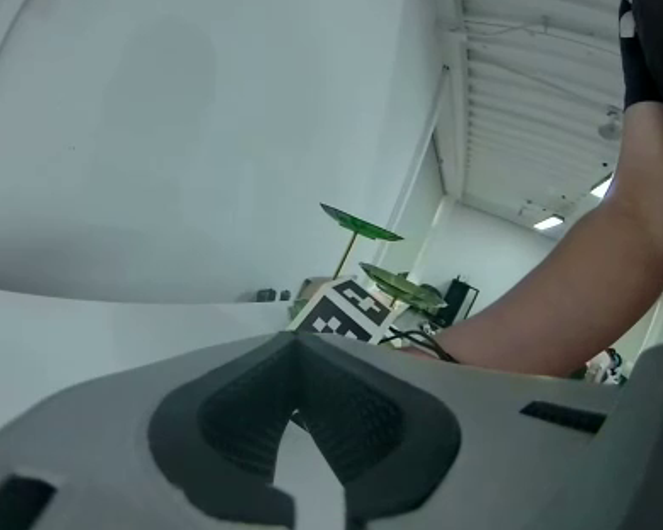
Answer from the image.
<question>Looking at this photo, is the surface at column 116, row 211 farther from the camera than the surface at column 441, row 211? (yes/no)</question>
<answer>No.</answer>
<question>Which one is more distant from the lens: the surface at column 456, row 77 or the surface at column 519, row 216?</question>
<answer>The surface at column 519, row 216.</answer>
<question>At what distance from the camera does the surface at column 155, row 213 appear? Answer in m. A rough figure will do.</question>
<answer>0.4 m.</answer>
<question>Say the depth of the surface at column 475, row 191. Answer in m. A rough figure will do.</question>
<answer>4.7 m.</answer>
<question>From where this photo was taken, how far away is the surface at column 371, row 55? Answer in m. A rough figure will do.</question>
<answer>0.8 m.</answer>
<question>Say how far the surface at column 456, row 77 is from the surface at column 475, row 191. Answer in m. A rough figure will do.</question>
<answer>3.6 m.</answer>
